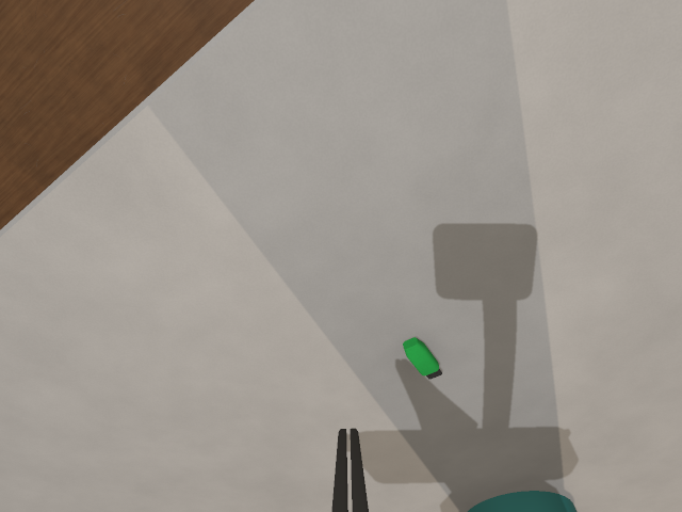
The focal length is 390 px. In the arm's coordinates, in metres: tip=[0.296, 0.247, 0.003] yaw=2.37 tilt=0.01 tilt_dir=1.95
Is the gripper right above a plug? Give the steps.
Plug: at (421, 357)
Spot straight below the gripper: (343, 280)
Offset right in the image ≈ 0.038 m
Offset up in the image ≈ -0.045 m
Image right, in the arm's axes = (cos(yaw), sin(yaw)) = (cos(2.37), sin(2.37)) = (-0.717, 0.697)
Image up, in the arm's axes = (-sin(yaw), cos(yaw)) = (-0.697, -0.717)
Move = offset right · image right + offset up · image up = 0.038 · (-0.717, 0.697) + (-0.045) · (-0.697, -0.717) = (0.004, 0.059) m
Goal = tip + move = (0.296, 0.247) + (0.004, 0.059) = (0.300, 0.306) m
Length of the move = √(0.004² + 0.059²) = 0.059 m
Lined up (within 0.02 m)? 0.059 ≥ 0.02, so no
